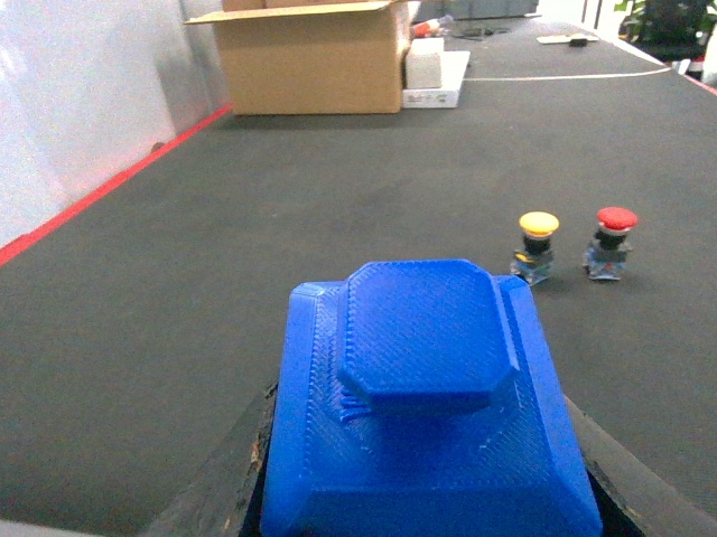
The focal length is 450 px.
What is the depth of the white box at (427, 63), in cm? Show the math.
True size ≈ 8.9 cm
Edges: (406, 63), (441, 63)
Apparent size = 441 - 406 = 35 px
Depth = focal length × true size / apparent size = 450 × 8.9 / 35 = 114.4 cm
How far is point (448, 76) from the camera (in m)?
1.251
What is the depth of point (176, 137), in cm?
114.4
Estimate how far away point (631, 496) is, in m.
0.061
